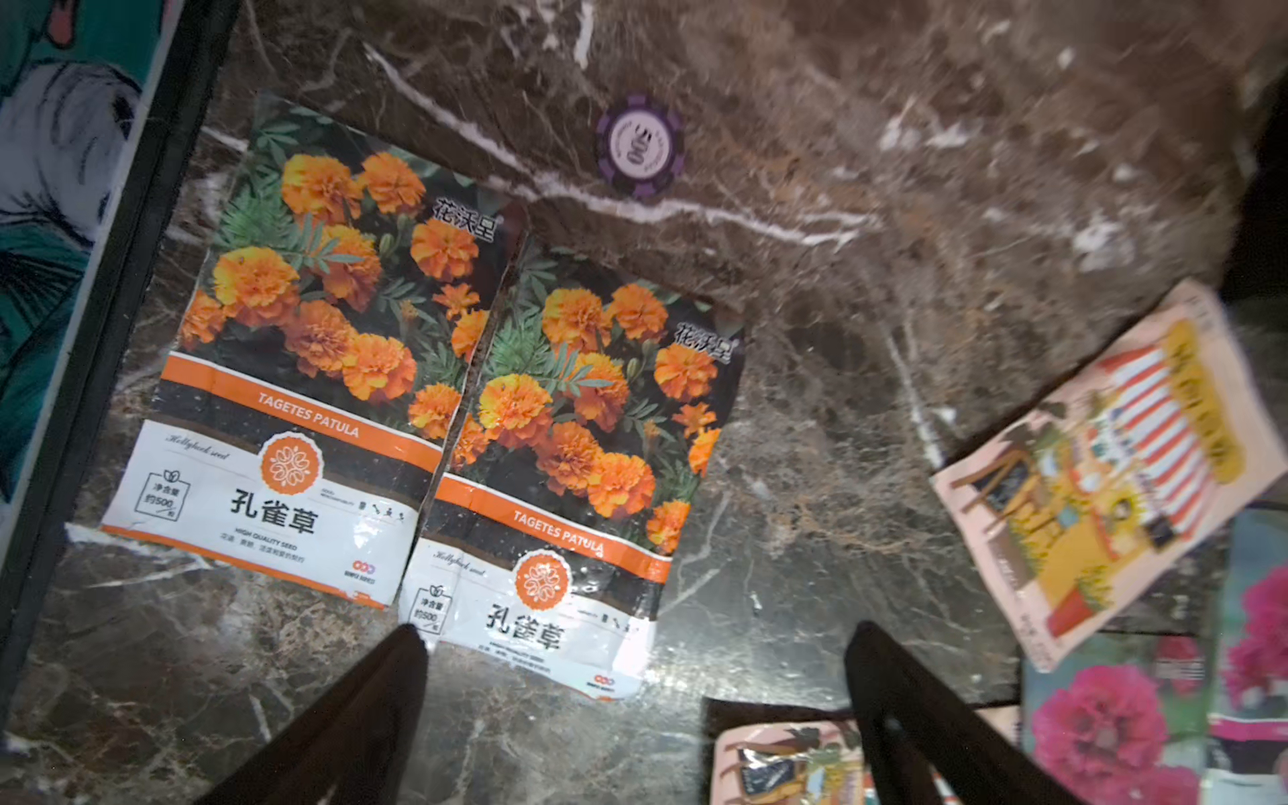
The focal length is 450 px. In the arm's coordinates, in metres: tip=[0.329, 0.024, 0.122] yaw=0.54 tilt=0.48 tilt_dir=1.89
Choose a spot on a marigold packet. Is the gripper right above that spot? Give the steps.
Marigold packet: at (597, 412)
Going straight down, the gripper lands at: (606, 514)
Gap right in the image ≈ -0.003 m
Gap up in the image ≈ 0.042 m
Image right, in the arm's axes = (cos(yaw), sin(yaw)) = (cos(0.54), sin(0.54)) = (0.858, 0.514)
Image up, in the arm's axes = (-sin(yaw), cos(yaw)) = (-0.514, 0.858)
Move = gap right × image right + gap up × image up = -0.003 × (0.858, 0.514) + 0.042 × (-0.514, 0.858) = (-0.024, 0.034) m
Target = tip + move = (0.329, 0.024) + (-0.024, 0.034) = (0.305, 0.058) m
Length of the move = √((-0.024)² + 0.034²) = 0.042 m
Lined up (within 0.02 m)? 0.042 ≥ 0.02, so no
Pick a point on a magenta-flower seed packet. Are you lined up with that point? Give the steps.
Magenta-flower seed packet: at (1115, 714)
Going straight down, the gripper lands at: (606, 514)
Gap right in the image ≈ 0.259 m
Gap up in the image ≈ -0.105 m
Image right, in the arm's axes = (cos(yaw), sin(yaw)) = (cos(0.54), sin(0.54)) = (0.858, 0.514)
Image up, in the arm's axes = (-sin(yaw), cos(yaw)) = (-0.514, 0.858)
Move = gap right × image right + gap up × image up = 0.259 × (0.858, 0.514) + (-0.105) × (-0.514, 0.858) = (0.276, 0.043) m
Target = tip + move = (0.329, 0.024) + (0.276, 0.043) = (0.605, 0.067) m
Length of the move = √(0.276² + 0.043²) = 0.279 m
Lined up (within 0.02 m)? 0.279 ≥ 0.02, so no
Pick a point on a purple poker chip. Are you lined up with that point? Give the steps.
Purple poker chip: at (641, 129)
Going straight down, the gripper lands at: (606, 514)
Gap right in the image ≈ 0.017 m
Gap up in the image ≈ 0.159 m
Image right, in the arm's axes = (cos(yaw), sin(yaw)) = (cos(0.54), sin(0.54)) = (0.858, 0.514)
Image up, in the arm's axes = (-sin(yaw), cos(yaw)) = (-0.514, 0.858)
Move = gap right × image right + gap up × image up = 0.017 × (0.858, 0.514) + 0.159 × (-0.514, 0.858) = (-0.067, 0.145) m
Target = tip + move = (0.329, 0.024) + (-0.067, 0.145) = (0.262, 0.169) m
Length of the move = √((-0.067)² + 0.145²) = 0.160 m
Lined up (within 0.02 m)? 0.160 ≥ 0.02, so no
